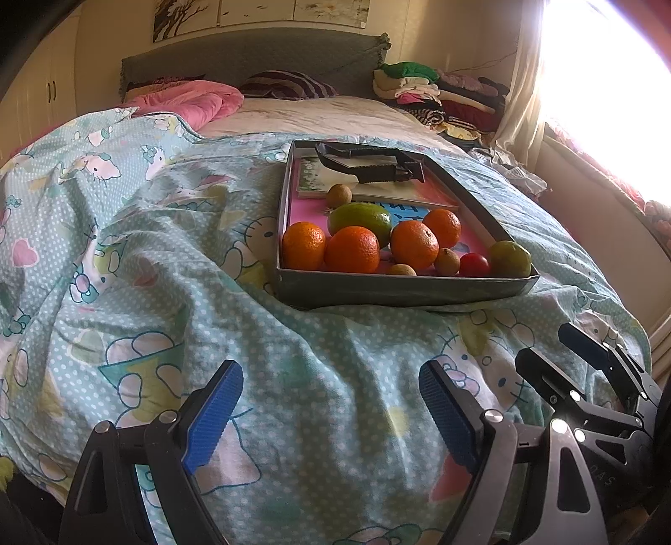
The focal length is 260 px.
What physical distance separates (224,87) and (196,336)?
1439 millimetres

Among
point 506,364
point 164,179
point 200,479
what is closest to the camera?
point 200,479

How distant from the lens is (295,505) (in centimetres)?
9.8

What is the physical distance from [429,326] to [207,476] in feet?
0.559

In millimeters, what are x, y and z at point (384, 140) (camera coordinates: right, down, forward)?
(111, -329, 477)

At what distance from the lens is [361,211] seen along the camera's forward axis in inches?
7.76

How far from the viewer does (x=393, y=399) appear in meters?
0.131

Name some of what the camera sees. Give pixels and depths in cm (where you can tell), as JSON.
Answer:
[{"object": "flat picture book", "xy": [377, 191], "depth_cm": 28.6}, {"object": "large oval green fruit", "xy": [360, 218], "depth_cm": 19.5}, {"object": "black plastic folding bracket", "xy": [369, 164]}]

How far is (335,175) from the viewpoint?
302 millimetres

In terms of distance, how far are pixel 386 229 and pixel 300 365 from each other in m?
0.125

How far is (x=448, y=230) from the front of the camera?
210 mm

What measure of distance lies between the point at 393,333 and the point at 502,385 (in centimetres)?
9.4

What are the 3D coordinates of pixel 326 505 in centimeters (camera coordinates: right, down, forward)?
(-0.3, 10.8, 9.9)

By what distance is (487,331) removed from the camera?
0.183 m

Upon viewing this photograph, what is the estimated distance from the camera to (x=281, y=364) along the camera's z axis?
0.437 ft

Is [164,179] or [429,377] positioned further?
[164,179]

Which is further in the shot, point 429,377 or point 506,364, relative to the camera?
point 506,364

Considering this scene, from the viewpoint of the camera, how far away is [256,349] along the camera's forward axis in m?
0.136
